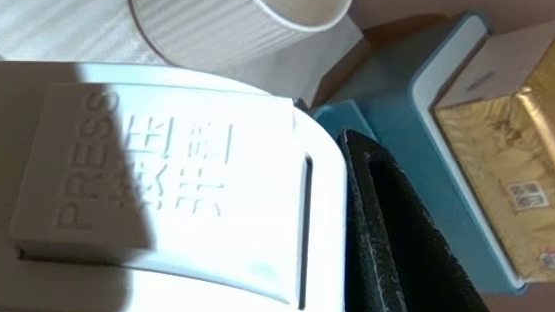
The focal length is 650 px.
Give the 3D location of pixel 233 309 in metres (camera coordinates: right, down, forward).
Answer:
(-0.005, 0.017, 0.071)

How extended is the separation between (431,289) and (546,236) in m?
0.334

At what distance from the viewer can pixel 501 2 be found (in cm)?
41.7

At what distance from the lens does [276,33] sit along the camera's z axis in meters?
0.308

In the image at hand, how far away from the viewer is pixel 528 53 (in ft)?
1.257

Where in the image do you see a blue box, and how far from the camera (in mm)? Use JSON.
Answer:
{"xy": [417, 128], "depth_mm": 388}

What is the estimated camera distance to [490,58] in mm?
406

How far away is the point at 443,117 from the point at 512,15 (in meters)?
0.092

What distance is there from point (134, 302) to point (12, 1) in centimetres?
26.6

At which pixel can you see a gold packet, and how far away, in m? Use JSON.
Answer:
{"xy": [538, 160], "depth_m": 0.367}

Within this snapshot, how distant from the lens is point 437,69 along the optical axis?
403 millimetres

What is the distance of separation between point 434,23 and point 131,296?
423 mm

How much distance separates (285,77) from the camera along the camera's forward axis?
437 millimetres

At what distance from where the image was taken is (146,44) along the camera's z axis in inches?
13.52

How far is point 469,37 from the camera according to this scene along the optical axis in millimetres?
431

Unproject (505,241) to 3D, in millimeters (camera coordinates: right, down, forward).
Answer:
(140, 53, 412)
